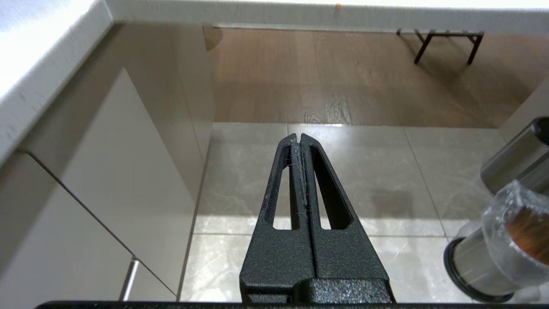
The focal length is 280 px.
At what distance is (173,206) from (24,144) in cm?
50.6

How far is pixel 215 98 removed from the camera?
160.0 cm

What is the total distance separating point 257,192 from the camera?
3.907 ft

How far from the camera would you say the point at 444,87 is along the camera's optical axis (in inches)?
68.70

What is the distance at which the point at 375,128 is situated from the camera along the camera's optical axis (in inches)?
58.24

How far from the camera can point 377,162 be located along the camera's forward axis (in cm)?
132.8

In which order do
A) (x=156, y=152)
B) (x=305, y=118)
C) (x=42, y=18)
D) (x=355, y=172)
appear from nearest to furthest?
(x=42, y=18) → (x=156, y=152) → (x=355, y=172) → (x=305, y=118)

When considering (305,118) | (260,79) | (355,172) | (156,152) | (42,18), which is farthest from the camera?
(260,79)

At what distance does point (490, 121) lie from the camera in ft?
5.040

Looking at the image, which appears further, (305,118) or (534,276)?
(305,118)

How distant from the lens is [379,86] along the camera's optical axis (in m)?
1.729

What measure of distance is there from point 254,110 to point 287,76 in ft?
1.264

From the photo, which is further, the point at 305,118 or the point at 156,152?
the point at 305,118

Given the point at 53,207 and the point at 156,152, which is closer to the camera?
the point at 53,207

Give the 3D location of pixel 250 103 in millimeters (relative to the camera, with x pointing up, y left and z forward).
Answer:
(310, 129, 1582)

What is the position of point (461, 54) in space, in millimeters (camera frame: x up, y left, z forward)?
(761, -1372, 2021)

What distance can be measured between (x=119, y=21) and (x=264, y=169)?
0.895 m

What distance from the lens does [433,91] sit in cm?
170.8

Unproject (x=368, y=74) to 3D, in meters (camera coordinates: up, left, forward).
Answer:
(0.544, -0.615, 1.811)

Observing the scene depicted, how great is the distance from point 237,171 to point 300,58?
3.458ft

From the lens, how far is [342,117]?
152.9 centimetres

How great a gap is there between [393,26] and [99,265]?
1.961ft

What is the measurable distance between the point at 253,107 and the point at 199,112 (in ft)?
1.817
